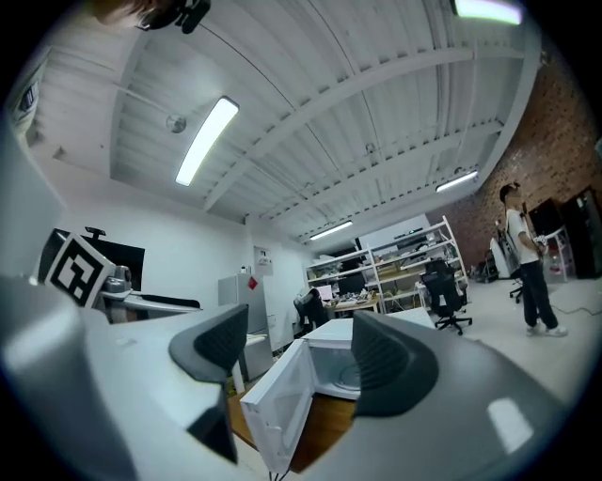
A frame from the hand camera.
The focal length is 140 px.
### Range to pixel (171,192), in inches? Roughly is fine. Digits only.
81

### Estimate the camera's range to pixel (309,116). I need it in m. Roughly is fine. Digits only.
1.47

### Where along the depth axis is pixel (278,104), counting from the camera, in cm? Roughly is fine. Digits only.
138

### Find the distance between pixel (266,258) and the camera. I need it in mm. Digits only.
3327

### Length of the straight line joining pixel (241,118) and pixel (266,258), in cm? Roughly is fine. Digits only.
280

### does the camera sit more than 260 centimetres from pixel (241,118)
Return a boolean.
false

